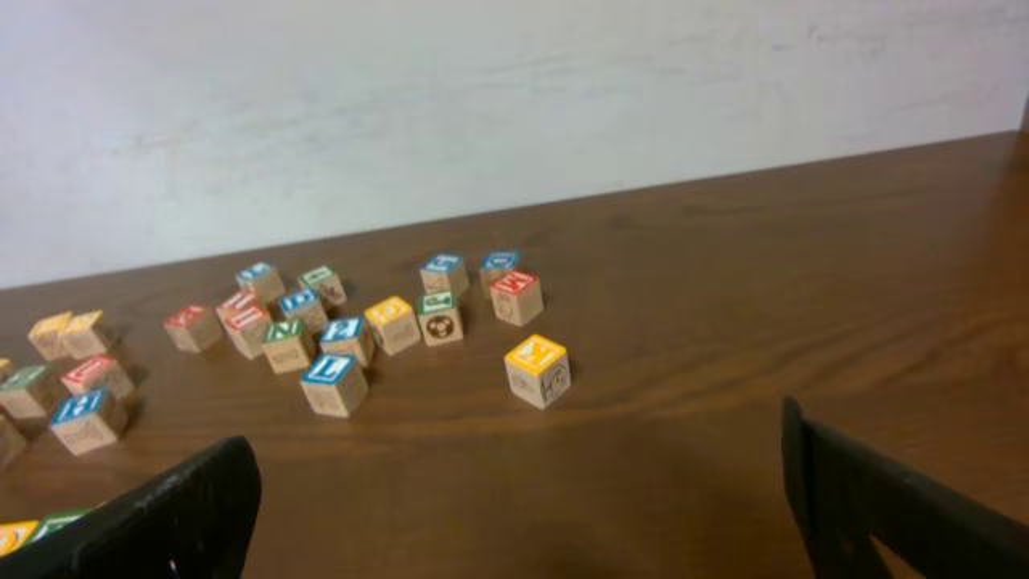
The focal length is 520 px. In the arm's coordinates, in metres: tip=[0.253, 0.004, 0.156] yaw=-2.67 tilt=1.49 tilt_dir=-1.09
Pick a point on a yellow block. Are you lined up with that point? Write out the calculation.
Yellow block: pixel (537, 353)
Spot straight below the gripper: below the picture
Offset right in the picture ≈ -0.004 m
Offset up in the picture ≈ 0.208 m
Picture right, in the arm's axes = (cos(yaw), sin(yaw)) = (cos(-2.67), sin(-2.67)) = (-0.891, -0.454)
Picture up, in the arm's axes = (-sin(yaw), cos(yaw)) = (0.454, -0.891)
Move = offset right × picture right + offset up × picture up = -0.004 × (-0.891, -0.454) + 0.208 × (0.454, -0.891) = (0.098, -0.184) m
Goal = tip + move = (0.253, 0.004) + (0.098, -0.184) = (0.351, -0.180) m
Distance to move = √(0.098² + (-0.184)²) = 0.208 m
Lined up (within 0.02 m)? 0.208 ≥ 0.02, so no
